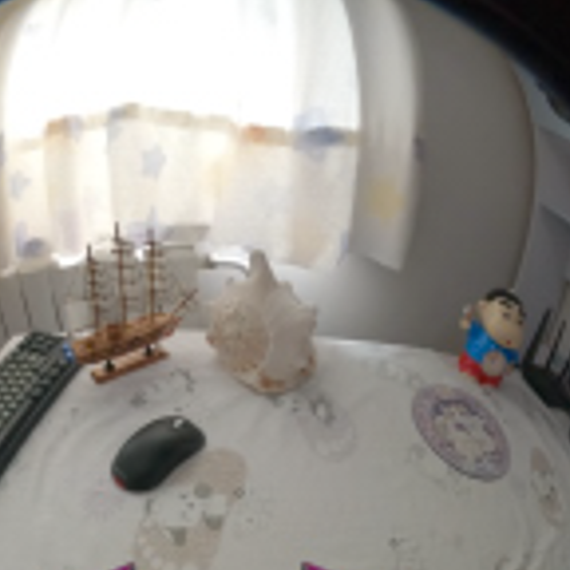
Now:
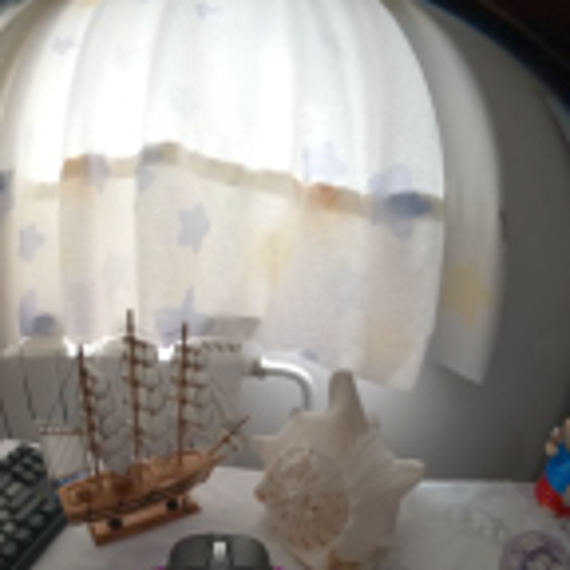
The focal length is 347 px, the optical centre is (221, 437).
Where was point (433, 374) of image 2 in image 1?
[358, 263]
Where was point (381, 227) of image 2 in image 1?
[301, 153]
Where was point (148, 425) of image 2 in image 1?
[130, 292]
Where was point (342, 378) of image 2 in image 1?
[258, 253]
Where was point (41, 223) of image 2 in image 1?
[26, 169]
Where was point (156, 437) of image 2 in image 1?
[136, 298]
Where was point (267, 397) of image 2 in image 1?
[218, 282]
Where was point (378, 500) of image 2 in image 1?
[287, 332]
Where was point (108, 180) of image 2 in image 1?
[84, 132]
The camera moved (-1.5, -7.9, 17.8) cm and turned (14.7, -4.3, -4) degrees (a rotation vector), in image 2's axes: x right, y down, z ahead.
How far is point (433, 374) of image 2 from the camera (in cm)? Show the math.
In image 1: (358, 263)
Lens distortion: too large to triangulate
Depth ≈ 62.5 cm
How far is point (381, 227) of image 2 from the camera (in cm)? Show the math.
In image 1: (301, 153)
Lens distortion: too large to triangulate
Depth ≈ 40.7 cm
